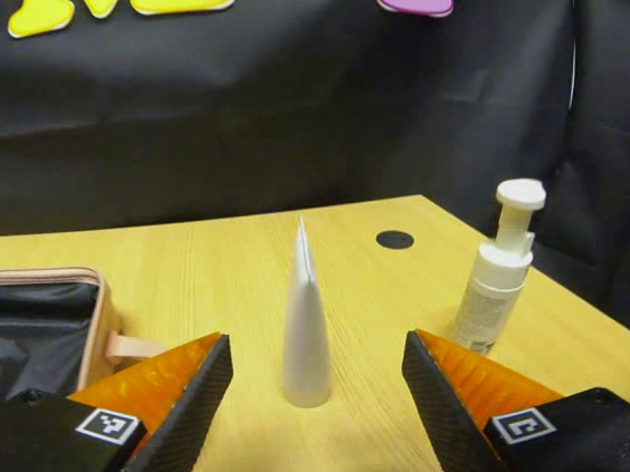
How far from the spot at pixel column 380, row 93 is the spot at pixel column 124, row 16? [m]
~0.410 m
How far from the spot at pixel column 69, row 316 is the spot at pixel column 595, row 100? [m]
~0.938 m
How far from the spot at pixel column 282, row 441 is the spot at pixel column 53, row 138? [m]
~0.497 m
